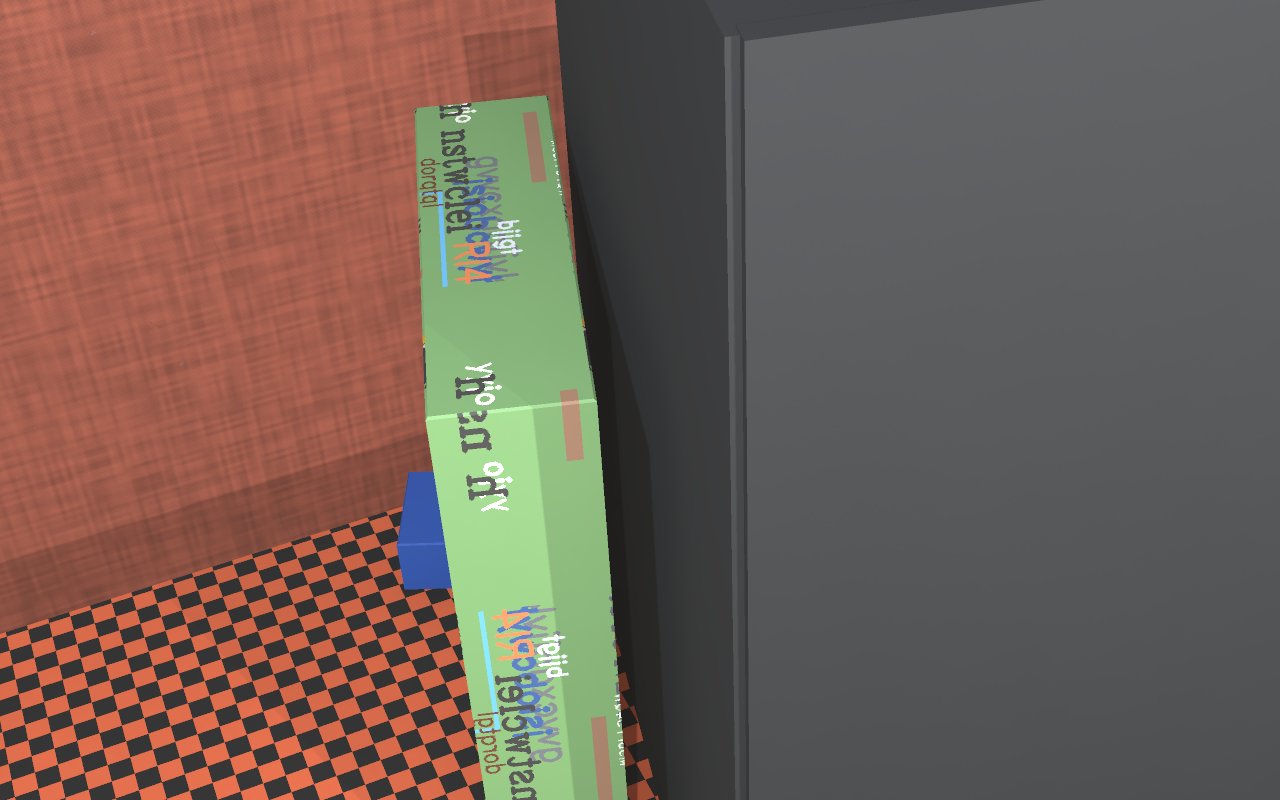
viewer distance to the box at x=517, y=451:
21.4 inches
range to the point at x=674, y=235:
19.0 inches
real distance the point at x=1029, y=61 to the point at x=427, y=530:
21.1 inches
camera range to the point at x=1029, y=61:
15.4 inches
the point at x=427, y=530 vs the point at x=608, y=189 nearer camera:
the point at x=608, y=189
depth of the point at x=657, y=774:
30.0 inches
